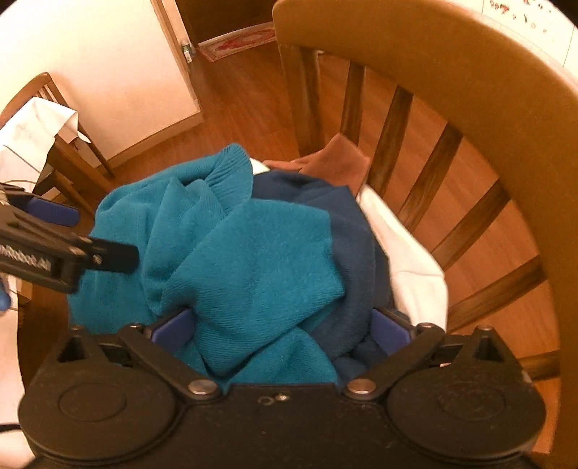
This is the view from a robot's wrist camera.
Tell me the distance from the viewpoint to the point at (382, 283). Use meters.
Roughly 0.145 meters.

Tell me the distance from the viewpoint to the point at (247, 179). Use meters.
Roughly 0.165 meters.

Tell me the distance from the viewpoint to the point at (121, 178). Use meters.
Roughly 1.204 meters.

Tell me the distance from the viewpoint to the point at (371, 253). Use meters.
Roughly 0.135 meters.

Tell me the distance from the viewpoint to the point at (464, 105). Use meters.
Roughly 0.105 meters.

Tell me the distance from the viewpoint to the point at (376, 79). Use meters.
Roughly 1.371 meters.

